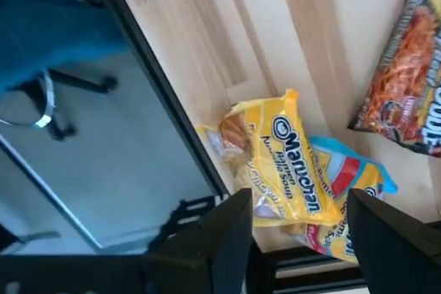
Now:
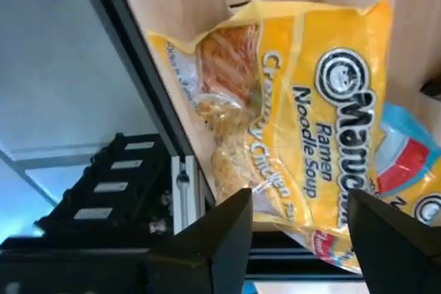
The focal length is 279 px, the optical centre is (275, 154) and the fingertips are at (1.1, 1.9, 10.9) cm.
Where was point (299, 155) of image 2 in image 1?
[276, 173]
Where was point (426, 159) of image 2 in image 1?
[359, 166]
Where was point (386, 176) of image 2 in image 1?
[337, 180]
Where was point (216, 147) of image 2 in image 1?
[234, 178]
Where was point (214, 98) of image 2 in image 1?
[229, 150]
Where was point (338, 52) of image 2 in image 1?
[278, 117]
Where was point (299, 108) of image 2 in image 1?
[267, 146]
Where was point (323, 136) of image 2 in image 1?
[282, 158]
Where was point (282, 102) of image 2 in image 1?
[258, 145]
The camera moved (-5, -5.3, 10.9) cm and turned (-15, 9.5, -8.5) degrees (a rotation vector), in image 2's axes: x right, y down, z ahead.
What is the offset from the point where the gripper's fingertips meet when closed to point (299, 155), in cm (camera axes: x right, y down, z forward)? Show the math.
Match in image 1: (276, 173)
Lens distortion: small
With the camera's turn undone = (276, 173) rotated by (15, -9.5, 8.5) degrees = (231, 95)
Disparity in x = 231 - 299 = -68 px
Pixels from centre = 231 - 275 = -44 px
Depth = (focal length * move right - pixels from centre * move ahead) / disparity = (279 * (-5) - (-44) * 10.9) / (-68) = (-1395 - (-479.6)) / (-68) = -915.4 / (-68) = 13.5 cm
Right of the camera = (x - centre x) * depth / focal length = (299 - 275) * 13.5 / 279 = 1.2 cm
Down from the camera = (y - centre y) * depth / focal length = (155 - 154) * 13.5 / 279 = 0.0 cm
From the fingertips = (right, down, depth) - fingertips = (1.2, 0.0, 13.5) - (1.1, 1.9, 10.9) = (0.1, -1.9, 2.6) cm
Is that point where the fingertips would close? no
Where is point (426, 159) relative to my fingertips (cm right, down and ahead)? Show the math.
Match in image 1: (359, 166)
Lens distortion: small
With the camera's turn undone = (359, 166) rotated by (15, -9.5, 8.5) degrees = (314, 102)
Disparity in x = 314 - 426 = -112 px
Pixels from centre = 314 - 275 = 39 px
Depth = (focal length * move right - pixels from centre * move ahead) / disparity = (279 * (-5) - 39 * 10.9) / (-112) = (-1395 - 425.1) / (-112) = -1820.1 / (-112) = 16.3 cm
Right of the camera = (x - centre x) * depth / focal length = (426 - 275) * 16.3 / 279 = 8.8 cm
Down from the camera = (y - centre y) * depth / focal length = (159 - 154) * 16.3 / 279 = 0.3 cm
From the fingertips = (right, down, depth) - fingertips = (8.8, 0.3, 16.3) - (1.1, 1.9, 10.9) = (7.7, -1.6, 5.4) cm
Is that point where the fingertips would close? no
